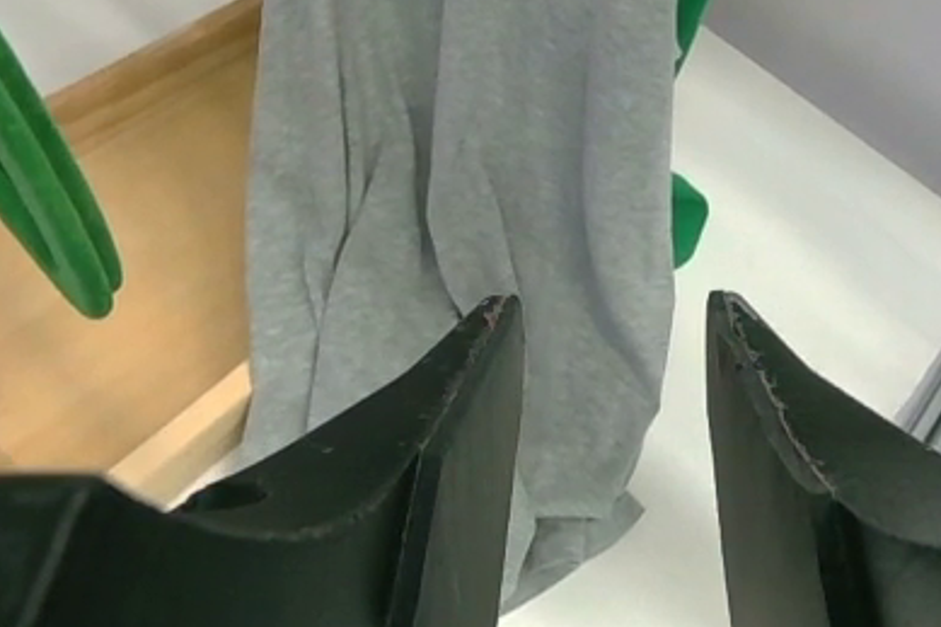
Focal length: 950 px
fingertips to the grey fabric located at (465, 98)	375 mm.
